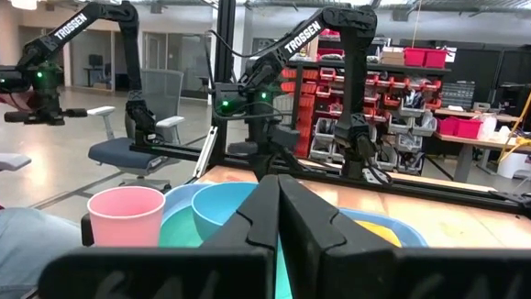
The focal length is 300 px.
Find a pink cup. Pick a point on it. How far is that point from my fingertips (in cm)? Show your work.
Where the fingertips would meet: at (274, 185), depth ≈ 10.9 cm
Pink cup: at (126, 207), depth ≈ 35.8 cm
Ahead = object depth - fingertip depth = 35.8 - 10.9 = 24.9 cm
Right of the fingertips ≈ -15.5 cm
Down from the fingertips ≈ 7.0 cm
Straight-line distance = √(ahead² + right² + down²) = √(24.9² + (-15.5)² + 7.0²) = 30.2 cm
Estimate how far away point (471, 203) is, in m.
0.656
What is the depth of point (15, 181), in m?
2.398
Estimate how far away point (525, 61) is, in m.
3.423
